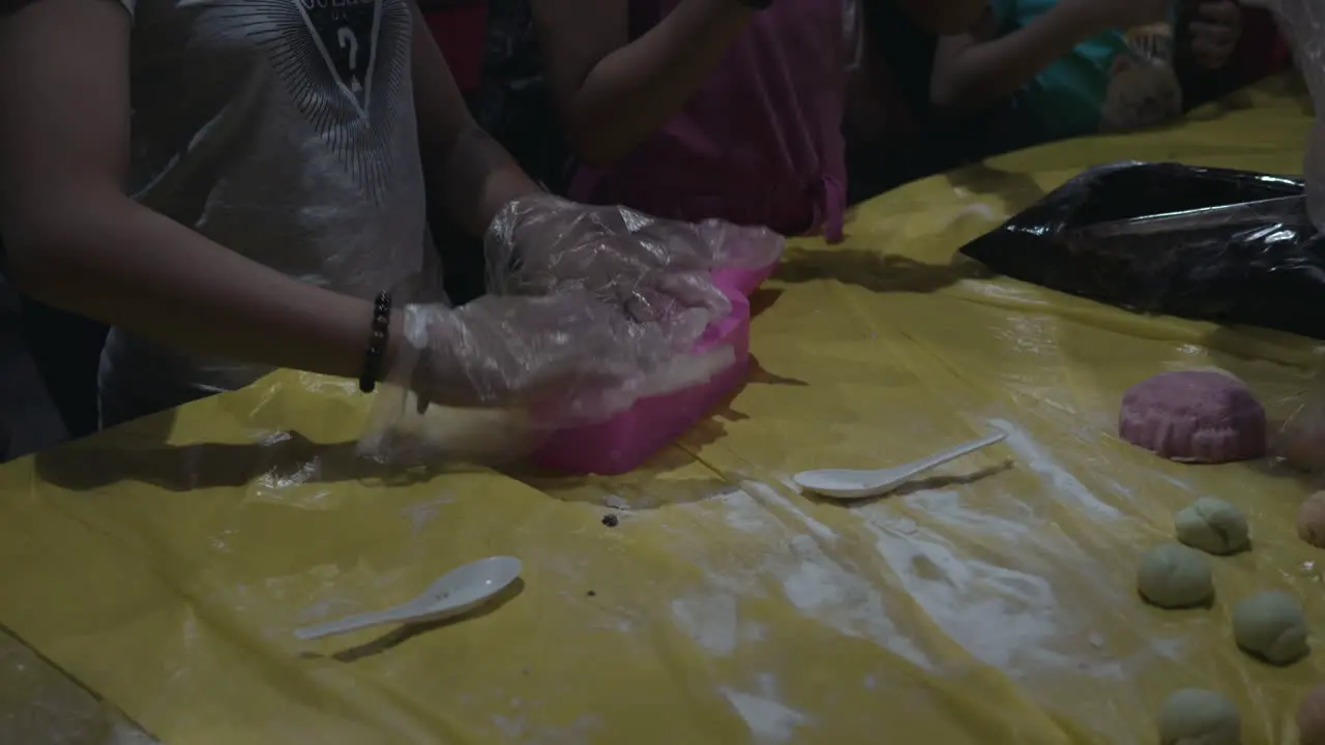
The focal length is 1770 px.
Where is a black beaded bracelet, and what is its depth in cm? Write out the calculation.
Pixel: (377, 344)
Edges: (367, 392), (386, 292)
Span in pixels = sqrt((386 - 367)^2 + (392 - 292)^2) = 102 px
Physical span ≈ 6.1 cm
Depth = focal length * physical span / span in pixels = 1770 * 6.1 / 102 = 105.9 cm
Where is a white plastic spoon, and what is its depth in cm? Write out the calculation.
Pixel: (432, 599)
Edges: (294, 634), (520, 567)
Span in pixels = sqrt((520 - 294)^2 + (634 - 567)^2) = 236 px
Physical span ≈ 12.5 cm
Depth = focal length * physical span / span in pixels = 1770 * 12.5 / 236 = 93.8 cm
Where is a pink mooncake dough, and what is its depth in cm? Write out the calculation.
Pixel: (1194, 416)
Edges: (1121, 410), (1264, 424)
Span in pixels = sqrt((1264 - 1121)^2 + (424 - 410)^2) = 144 px
Physical span ≈ 8.9 cm
Depth = focal length * physical span / span in pixels = 1770 * 8.9 / 144 = 109.4 cm
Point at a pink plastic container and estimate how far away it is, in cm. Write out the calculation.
Pixel: (664, 409)
Edges: (563, 472), (775, 265)
Span in pixels = sqrt((775 - 563)^2 + (472 - 265)^2) = 296 px
Physical span ≈ 18.1 cm
Depth = focal length * physical span / span in pixels = 1770 * 18.1 / 296 = 108.2 cm
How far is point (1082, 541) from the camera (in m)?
1.005
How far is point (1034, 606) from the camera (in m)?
0.950
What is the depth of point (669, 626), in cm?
93.0
